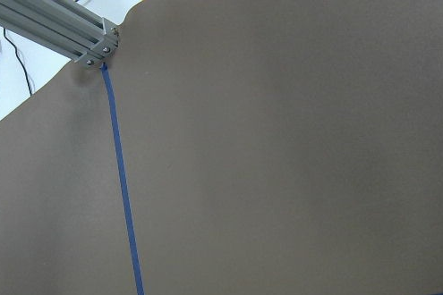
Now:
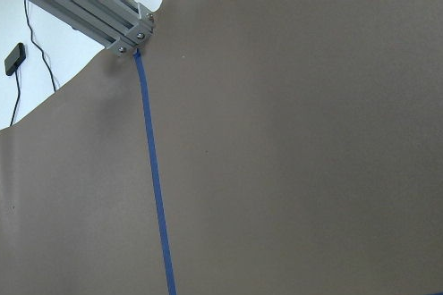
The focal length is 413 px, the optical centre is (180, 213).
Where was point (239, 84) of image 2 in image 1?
[197, 103]
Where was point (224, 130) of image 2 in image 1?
[184, 146]
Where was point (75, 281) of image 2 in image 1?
[54, 284]
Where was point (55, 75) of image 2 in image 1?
[29, 73]
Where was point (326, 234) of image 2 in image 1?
[273, 249]
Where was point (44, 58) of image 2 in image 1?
[17, 55]
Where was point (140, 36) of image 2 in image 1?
[105, 50]
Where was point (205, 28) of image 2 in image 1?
[166, 45]
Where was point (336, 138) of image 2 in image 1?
[282, 160]
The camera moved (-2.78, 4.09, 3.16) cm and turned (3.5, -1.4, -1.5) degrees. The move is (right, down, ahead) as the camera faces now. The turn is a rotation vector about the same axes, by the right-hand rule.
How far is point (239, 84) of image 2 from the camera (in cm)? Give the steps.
Same point in image 1: (197, 103)
Lens distortion: small
Corrected for the turn = (197, 103) rotated by (-3.5, 1.4, 1.5) degrees = (209, 130)
Parallax in y = 130 - 84 = 46 px
Pixels from centre = 130 - 213 = -83 px
Depth = (focal length * move down - pixels from centre * move ahead) / parallax = (413 * 4.09 - (-83) * 3.16) / 46 = (1689.17 - (-262.28)) / 46 = 1951.45 / 46 = 42.4 cm
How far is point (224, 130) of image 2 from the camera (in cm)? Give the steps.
Same point in image 1: (184, 146)
Lens distortion: small
Corrected for the turn = (184, 146) rotated by (-3.5, 1.4, 1.5) degrees = (195, 172)
Parallax in y = 172 - 130 = 42 px
Pixels from centre = 172 - 213 = -41 px
Depth = (focal length * move down - pixels from centre * move ahead) / parallax = (413 * 4.09 - (-41) * 3.16) / 42 = (1689.17 - (-129.56)) / 42 = 1818.73 / 42 = 43.3 cm
